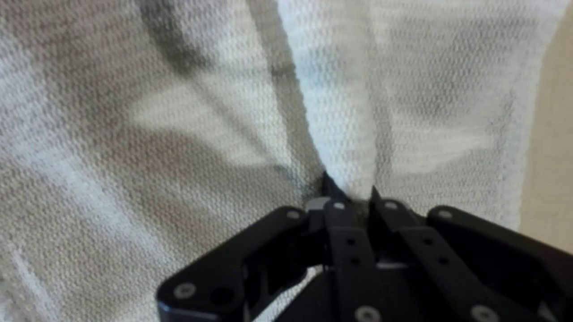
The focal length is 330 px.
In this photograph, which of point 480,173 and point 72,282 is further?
point 480,173

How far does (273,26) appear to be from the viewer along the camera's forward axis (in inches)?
5.38

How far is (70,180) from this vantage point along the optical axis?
14.0 cm

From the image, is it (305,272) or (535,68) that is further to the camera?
(535,68)

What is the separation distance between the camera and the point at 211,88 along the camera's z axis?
0.145m

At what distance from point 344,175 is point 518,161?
10.3 centimetres

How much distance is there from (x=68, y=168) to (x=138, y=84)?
1.82 inches

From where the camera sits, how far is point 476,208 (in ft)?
0.587

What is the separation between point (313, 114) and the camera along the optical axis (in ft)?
0.465

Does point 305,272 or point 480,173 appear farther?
point 480,173

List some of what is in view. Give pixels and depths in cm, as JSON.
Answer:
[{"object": "cloth", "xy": [134, 192], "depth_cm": 14.3}]

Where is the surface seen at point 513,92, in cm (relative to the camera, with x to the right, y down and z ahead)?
(11.4, -3.6, 16.7)

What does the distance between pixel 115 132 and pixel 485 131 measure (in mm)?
179

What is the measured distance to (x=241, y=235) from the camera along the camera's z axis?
0.108 metres

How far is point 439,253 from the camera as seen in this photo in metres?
0.092

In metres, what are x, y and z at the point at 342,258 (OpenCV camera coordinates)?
(0.015, 0.026, 0.090)

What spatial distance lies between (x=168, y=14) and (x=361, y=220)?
11.9 centimetres

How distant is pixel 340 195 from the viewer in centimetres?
14.2
